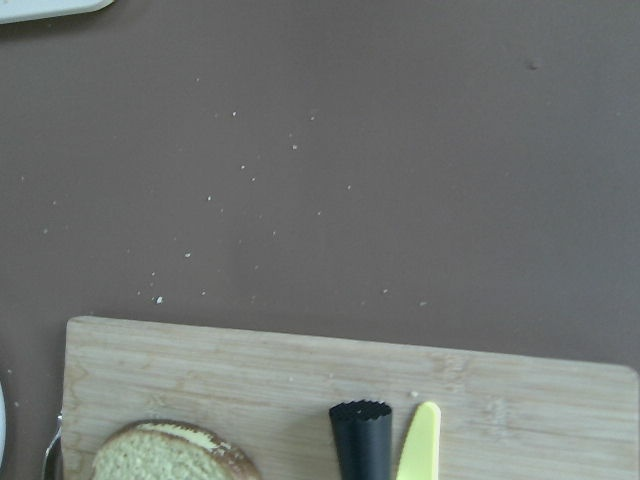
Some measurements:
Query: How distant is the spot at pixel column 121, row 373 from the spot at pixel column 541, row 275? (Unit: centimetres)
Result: approx 26.1cm
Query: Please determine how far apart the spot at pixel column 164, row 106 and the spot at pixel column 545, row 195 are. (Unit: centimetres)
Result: It comes to 25.1cm.
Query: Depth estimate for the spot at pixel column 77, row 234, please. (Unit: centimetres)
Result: Estimated at 33.5cm.
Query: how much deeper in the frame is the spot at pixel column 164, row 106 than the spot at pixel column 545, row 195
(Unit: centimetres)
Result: The spot at pixel column 164, row 106 sits 6.9cm further back.
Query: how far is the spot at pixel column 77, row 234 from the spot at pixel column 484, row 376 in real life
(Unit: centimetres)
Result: approx 28.8cm
